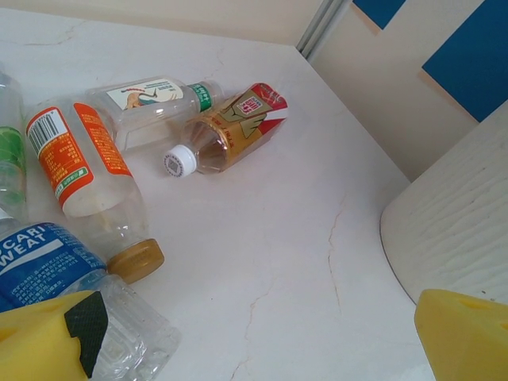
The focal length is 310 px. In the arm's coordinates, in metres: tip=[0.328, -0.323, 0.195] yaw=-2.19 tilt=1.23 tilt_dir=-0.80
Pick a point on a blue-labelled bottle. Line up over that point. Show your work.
Blue-labelled bottle: pixel (48, 254)
Going straight down, the gripper lands: below the picture
Gap right in the picture ≈ -0.081 m
Gap up in the picture ≈ 0.057 m
Picture right, in the arm's axes = (cos(yaw), sin(yaw)) = (cos(-2.19), sin(-2.19)) = (-0.580, -0.814)
Picture up, in the arm's axes = (-sin(yaw), cos(yaw)) = (0.814, -0.580)
Move = gap right × picture right + gap up × picture up = -0.081 × (-0.580, -0.814) + 0.057 × (0.814, -0.580) = (0.093, 0.033) m
Target = tip + move = (0.328, -0.323) + (0.093, 0.033) = (0.421, -0.290) m
Length of the move = √(0.093² + 0.033²) = 0.099 m
Already lined up (within 0.02 m)? 0.099 ≥ 0.02, so no
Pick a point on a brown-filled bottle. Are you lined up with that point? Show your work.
Brown-filled bottle: pixel (230, 131)
Going straight down, the gripper lands: below the picture
Gap right in the picture ≈ 0.022 m
Gap up in the picture ≈ 0.223 m
Picture right, in the arm's axes = (cos(yaw), sin(yaw)) = (cos(-2.19), sin(-2.19)) = (-0.580, -0.814)
Picture up, in the arm's axes = (-sin(yaw), cos(yaw)) = (0.814, -0.580)
Move = gap right × picture right + gap up × picture up = 0.022 × (-0.580, -0.814) + 0.223 × (0.814, -0.580) = (0.169, -0.147) m
Target = tip + move = (0.328, -0.323) + (0.169, -0.147) = (0.497, -0.470) m
Length of the move = √(0.169² + (-0.147)²) = 0.224 m
Lined up (within 0.02 m)? 0.224 ≥ 0.02, so no
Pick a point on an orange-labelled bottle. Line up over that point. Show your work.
Orange-labelled bottle: pixel (79, 167)
Going straight down, the gripper lands: below the picture
Gap right in the picture ≈ -0.089 m
Gap up in the picture ≈ 0.129 m
Picture right, in the arm's axes = (cos(yaw), sin(yaw)) = (cos(-2.19), sin(-2.19)) = (-0.580, -0.814)
Picture up, in the arm's axes = (-sin(yaw), cos(yaw)) = (0.814, -0.580)
Move = gap right × picture right + gap up × picture up = -0.089 × (-0.580, -0.814) + 0.129 × (0.814, -0.580) = (0.157, -0.002) m
Target = tip + move = (0.328, -0.323) + (0.157, -0.002) = (0.485, -0.325) m
Length of the move = √(0.157² + (-0.002)²) = 0.157 m
Already lined up (within 0.02 m)? 0.157 ≥ 0.02, so no
